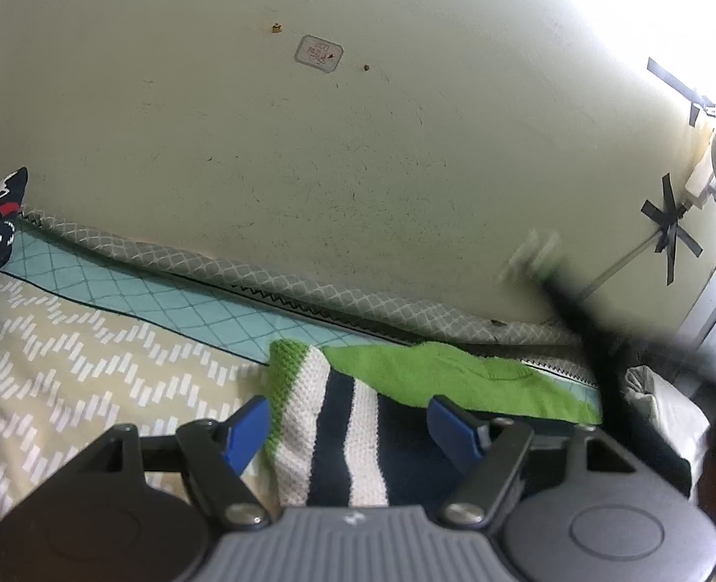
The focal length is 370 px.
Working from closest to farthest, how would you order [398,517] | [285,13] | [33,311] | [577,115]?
[398,517]
[33,311]
[285,13]
[577,115]

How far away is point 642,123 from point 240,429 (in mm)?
464

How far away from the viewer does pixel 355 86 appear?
262 millimetres

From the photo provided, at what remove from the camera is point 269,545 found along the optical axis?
50 mm

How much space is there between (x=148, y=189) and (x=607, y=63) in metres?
0.449

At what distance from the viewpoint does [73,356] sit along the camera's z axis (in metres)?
0.169

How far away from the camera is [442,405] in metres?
0.129

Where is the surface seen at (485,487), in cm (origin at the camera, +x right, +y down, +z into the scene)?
(2.7, 4.0, 6.7)

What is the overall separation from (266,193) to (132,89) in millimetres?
148

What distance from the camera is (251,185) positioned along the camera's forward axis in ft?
0.952

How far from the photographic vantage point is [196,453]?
0.260ft

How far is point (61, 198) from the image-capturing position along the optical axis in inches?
10.05

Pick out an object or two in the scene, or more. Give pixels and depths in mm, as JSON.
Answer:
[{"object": "bed", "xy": [70, 353], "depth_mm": 170}, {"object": "wall", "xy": [345, 173], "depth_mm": 297}]

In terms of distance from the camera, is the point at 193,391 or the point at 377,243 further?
the point at 377,243

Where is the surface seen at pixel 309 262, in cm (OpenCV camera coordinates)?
(-4.3, -2.6, 33.3)

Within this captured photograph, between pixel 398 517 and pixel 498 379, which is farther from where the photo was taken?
pixel 498 379

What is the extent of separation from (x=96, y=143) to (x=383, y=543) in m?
0.339

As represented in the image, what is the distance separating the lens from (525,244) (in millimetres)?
355
